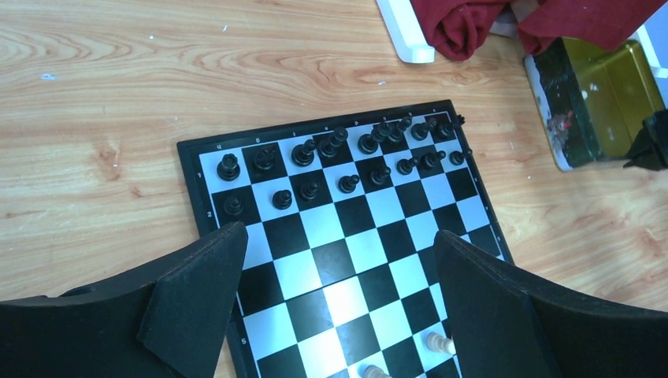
(1) how far is the black chessmen @ (228, 169) off the gripper centerline, left or right, in cm?
Solution: 8.7 to the left
(2) Tell me which way, left or right, the TCP should go for the pawn @ (439, 344).
Solution: right
(3) Suppose you drive the end effector forward by 0.9 cm. Would you still come up short of the board @ (339, 310)? Reply YES or NO.
Solution: YES
(4) How much further along its pointing direction must the tool tip go to reach the level of the black chessmen @ (228, 169), in cm? Number only.
Solution: 9.9
(5) From the fingertips, how far forward (along the gripper axis) is the pawn @ (439, 344), in cm? Number only.
Solution: 0.7
